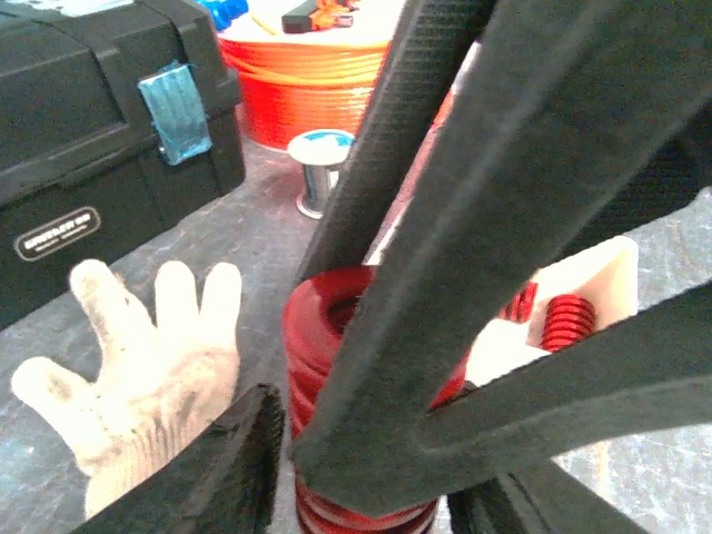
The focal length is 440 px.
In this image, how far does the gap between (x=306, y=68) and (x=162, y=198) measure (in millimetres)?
195

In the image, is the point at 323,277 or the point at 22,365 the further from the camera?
the point at 22,365

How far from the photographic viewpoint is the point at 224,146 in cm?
43.3

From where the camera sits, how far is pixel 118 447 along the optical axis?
23.7 cm

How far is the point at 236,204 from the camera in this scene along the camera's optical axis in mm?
464

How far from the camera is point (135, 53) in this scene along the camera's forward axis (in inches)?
12.86

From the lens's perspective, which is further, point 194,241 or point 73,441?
point 194,241

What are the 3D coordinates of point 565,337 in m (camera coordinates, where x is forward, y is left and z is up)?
(0.287, -0.135, -0.044)

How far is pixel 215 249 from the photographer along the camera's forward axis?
1.336ft

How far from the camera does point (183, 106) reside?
359 millimetres

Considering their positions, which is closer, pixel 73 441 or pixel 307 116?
pixel 73 441

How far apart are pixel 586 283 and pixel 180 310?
30.7 cm

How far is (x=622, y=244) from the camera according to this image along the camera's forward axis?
0.295 metres

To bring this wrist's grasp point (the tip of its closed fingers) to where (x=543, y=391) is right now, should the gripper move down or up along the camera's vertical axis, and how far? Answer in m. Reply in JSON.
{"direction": "up", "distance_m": 0.019}

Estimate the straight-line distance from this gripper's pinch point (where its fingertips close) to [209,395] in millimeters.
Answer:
213

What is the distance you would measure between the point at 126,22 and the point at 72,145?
0.329 ft

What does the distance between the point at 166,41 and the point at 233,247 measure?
0.177 metres

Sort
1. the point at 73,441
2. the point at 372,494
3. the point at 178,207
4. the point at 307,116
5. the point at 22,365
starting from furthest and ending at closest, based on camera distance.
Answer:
the point at 307,116
the point at 178,207
the point at 22,365
the point at 73,441
the point at 372,494

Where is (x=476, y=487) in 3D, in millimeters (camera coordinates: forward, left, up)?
(76, -20, -38)

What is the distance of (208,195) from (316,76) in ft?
0.549

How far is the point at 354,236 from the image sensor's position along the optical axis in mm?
88

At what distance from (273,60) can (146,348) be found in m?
0.315

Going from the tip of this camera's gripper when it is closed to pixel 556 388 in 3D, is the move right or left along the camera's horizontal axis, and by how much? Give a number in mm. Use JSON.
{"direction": "right", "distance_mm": 23}

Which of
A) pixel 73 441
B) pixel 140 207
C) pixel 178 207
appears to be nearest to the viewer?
pixel 73 441

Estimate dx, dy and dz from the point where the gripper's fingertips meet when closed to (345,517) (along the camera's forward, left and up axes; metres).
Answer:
(-0.016, 0.004, -0.012)

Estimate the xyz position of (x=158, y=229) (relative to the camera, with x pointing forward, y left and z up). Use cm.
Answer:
(42.0, 19.8, 4.1)

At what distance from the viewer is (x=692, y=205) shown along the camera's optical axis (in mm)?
423
